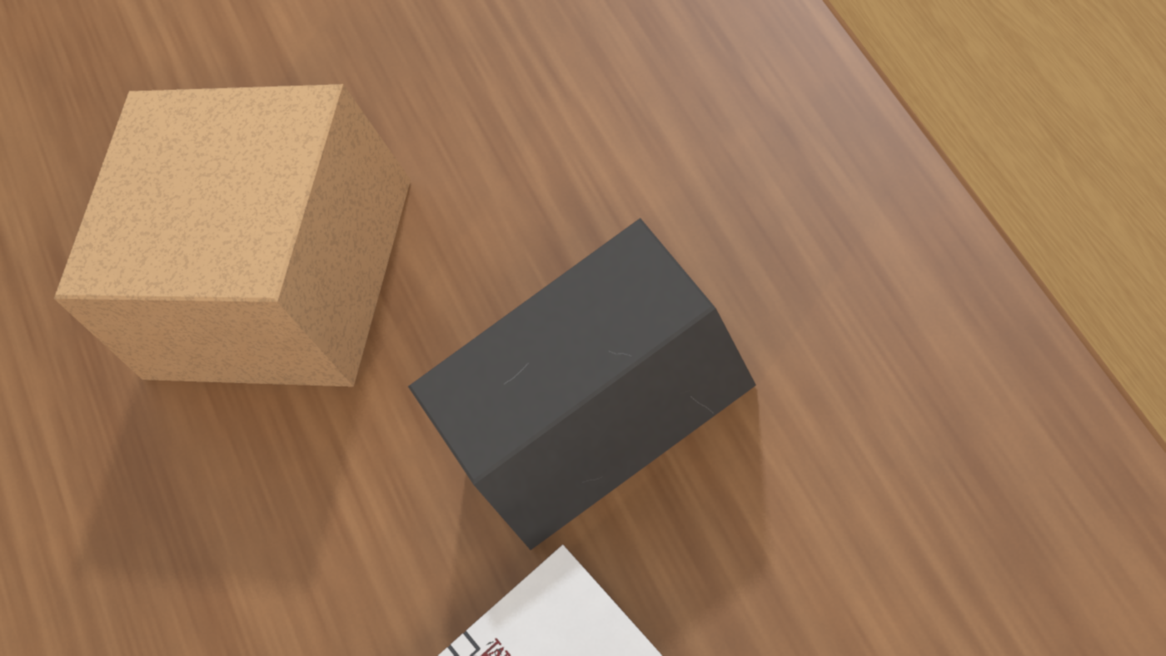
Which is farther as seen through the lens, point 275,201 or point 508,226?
point 508,226

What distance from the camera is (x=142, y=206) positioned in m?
0.543

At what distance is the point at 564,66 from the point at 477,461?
16.2 centimetres

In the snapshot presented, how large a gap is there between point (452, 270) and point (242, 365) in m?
0.067

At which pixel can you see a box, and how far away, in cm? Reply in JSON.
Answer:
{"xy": [584, 384], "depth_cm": 47.5}

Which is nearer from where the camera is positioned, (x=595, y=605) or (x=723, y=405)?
(x=595, y=605)

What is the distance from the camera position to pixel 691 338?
478mm

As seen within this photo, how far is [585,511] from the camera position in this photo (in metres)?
0.508

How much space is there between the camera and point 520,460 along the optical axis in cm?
47.5

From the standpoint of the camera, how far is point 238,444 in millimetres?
555

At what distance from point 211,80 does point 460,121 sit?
0.320ft

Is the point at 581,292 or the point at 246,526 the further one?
the point at 246,526

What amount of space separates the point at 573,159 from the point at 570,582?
0.146 m

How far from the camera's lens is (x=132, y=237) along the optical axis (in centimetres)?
53.8

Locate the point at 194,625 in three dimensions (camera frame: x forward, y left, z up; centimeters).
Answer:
(53.0, 10.8, -8.3)

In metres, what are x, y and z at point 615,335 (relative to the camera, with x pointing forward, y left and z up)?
(0.479, -0.008, -0.002)

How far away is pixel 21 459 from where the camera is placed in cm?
57.9

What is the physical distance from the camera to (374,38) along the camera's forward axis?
61.8 cm
